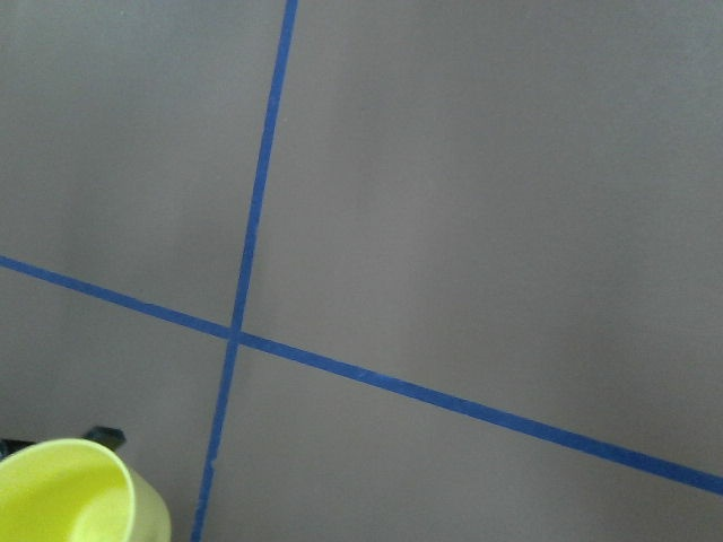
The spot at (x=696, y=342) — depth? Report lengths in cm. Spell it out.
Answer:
twenty-nine centimetres
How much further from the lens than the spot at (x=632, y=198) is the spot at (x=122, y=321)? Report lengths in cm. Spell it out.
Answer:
thirteen centimetres
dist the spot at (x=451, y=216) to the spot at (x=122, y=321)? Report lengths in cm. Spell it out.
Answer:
twenty-nine centimetres
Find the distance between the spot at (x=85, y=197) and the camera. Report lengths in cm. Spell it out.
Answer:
forty-seven centimetres
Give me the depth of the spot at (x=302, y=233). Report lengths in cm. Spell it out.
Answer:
thirty-nine centimetres
